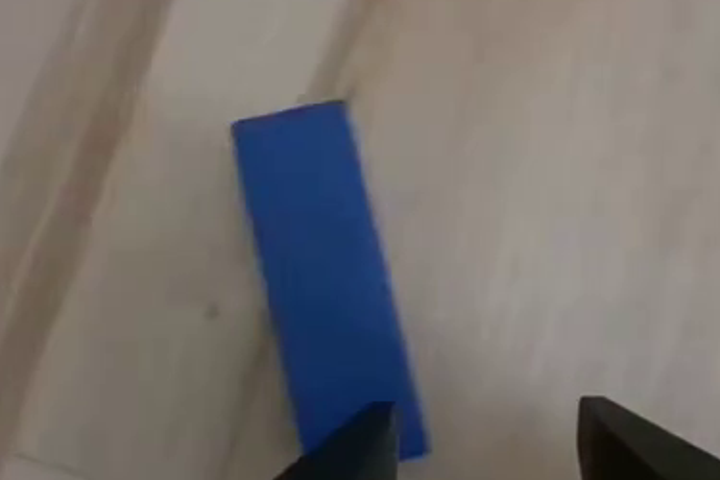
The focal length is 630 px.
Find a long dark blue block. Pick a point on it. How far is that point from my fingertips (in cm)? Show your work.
Where the fingertips would meet: at (485, 427), depth: about 10.9 cm
Long dark blue block: at (296, 152), depth: about 12.8 cm
Ahead = object depth - fingertip depth = 12.8 - 10.9 = 1.9 cm
Right of the fingertips: about -3.7 cm
Down from the fingertips: about -5.3 cm
Straight-line distance = sqrt(ahead^2 + right^2 + down^2) = sqrt(1.9^2 + (-3.7)^2 + (-5.3)^2) = 6.7 cm
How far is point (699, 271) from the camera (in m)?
0.143
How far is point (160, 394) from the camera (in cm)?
13.6
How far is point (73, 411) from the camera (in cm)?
13.5
